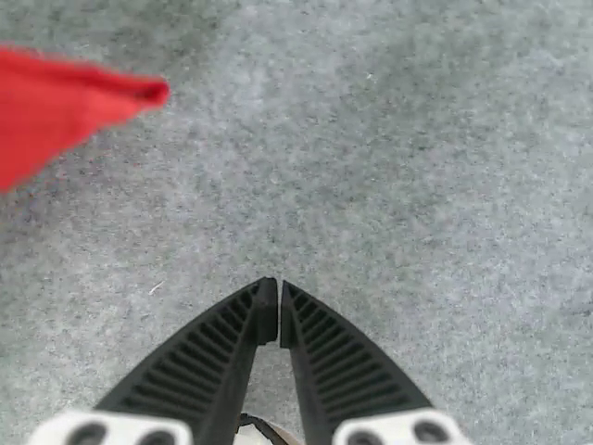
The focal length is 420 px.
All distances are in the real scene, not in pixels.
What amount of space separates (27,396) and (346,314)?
209mm

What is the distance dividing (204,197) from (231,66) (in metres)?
0.079

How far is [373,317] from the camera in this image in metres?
0.271

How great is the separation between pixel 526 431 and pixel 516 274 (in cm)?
11.2

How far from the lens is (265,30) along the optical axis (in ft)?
0.807

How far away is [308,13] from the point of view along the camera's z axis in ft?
0.810

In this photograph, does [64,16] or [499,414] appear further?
[499,414]

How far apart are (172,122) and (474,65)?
0.613 feet

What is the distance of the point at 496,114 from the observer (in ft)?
0.861

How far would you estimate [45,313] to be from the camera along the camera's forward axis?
0.846 feet

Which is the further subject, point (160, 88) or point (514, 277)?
point (514, 277)

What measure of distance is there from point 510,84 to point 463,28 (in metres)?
0.046

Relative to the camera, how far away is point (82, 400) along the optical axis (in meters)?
0.266

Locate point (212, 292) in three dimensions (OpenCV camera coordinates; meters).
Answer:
(-0.058, 0.044, 0.262)

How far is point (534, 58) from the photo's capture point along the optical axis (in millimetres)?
260

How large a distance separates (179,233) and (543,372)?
0.259 m

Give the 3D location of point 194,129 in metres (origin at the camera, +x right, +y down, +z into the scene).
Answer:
(-0.067, -0.056, 0.251)

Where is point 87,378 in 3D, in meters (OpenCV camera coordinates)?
(-0.138, 0.098, 0.265)

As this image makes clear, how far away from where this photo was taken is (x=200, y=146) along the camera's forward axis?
25.2 cm

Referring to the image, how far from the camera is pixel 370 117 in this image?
257 millimetres
